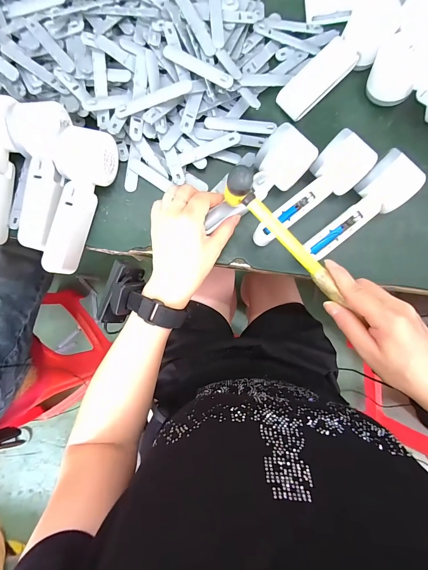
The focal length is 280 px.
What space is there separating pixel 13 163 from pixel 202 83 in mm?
253

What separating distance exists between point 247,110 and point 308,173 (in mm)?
117

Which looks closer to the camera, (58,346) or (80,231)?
(80,231)

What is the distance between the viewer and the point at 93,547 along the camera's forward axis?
0.173 meters

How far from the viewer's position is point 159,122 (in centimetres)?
33.3

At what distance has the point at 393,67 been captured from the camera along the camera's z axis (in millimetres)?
347

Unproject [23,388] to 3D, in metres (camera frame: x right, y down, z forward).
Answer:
(-0.400, 0.218, 0.580)

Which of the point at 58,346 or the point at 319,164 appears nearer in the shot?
the point at 319,164

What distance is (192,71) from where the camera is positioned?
333 millimetres

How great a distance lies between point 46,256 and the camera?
0.998 ft

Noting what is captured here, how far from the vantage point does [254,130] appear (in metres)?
0.356

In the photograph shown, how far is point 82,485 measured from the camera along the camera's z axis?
0.236 m

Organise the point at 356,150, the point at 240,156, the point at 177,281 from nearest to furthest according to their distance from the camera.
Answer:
the point at 177,281 < the point at 356,150 < the point at 240,156

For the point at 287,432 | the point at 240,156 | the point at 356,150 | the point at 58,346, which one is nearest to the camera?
the point at 287,432

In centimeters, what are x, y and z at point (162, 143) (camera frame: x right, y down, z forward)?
(-6.4, -17.5, 33.9)

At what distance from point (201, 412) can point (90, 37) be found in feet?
1.374

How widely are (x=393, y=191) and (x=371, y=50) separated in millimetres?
195

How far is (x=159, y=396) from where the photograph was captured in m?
0.442

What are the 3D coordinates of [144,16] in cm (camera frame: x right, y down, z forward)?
(-8.5, -32.9, 33.8)

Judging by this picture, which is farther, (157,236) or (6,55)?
(6,55)

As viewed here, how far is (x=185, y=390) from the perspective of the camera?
0.422 meters

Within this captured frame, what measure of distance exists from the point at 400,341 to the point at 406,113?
1.113 ft

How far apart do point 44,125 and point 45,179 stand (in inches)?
2.28
